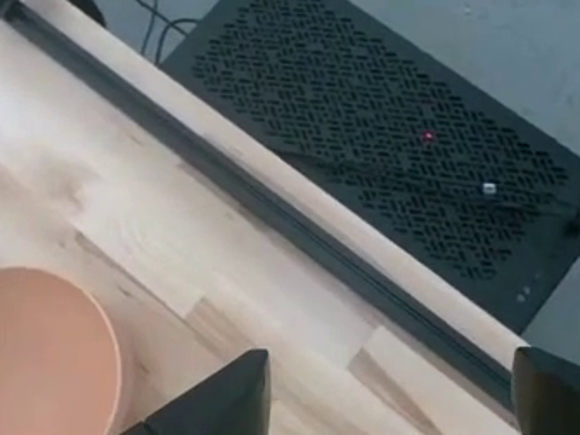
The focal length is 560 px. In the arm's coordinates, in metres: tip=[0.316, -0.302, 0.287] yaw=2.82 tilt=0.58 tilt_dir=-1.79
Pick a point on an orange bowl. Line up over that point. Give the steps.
Orange bowl: pixel (7, 380)
Where the gripper would land: (380, 389)
Gap right in the picture: about -0.280 m
Gap up in the picture: about 0.005 m
Picture right, in the arm's axes = (cos(yaw), sin(yaw)) = (cos(2.82), sin(2.82)) = (-0.949, 0.316)
Picture up, in the arm's axes = (-sin(yaw), cos(yaw)) = (-0.316, -0.949)
Move = gap right * picture right + gap up * picture up = -0.280 * (-0.949, 0.316) + 0.005 * (-0.316, -0.949) = (0.264, -0.093) m
Target = tip + move = (0.316, -0.302) + (0.264, -0.093) = (0.580, -0.395) m
Distance to move = sqrt(0.264^2 + (-0.093)^2) = 0.280 m
Lined up before the move (within 0.02 m)? 0.280 >= 0.02, so no
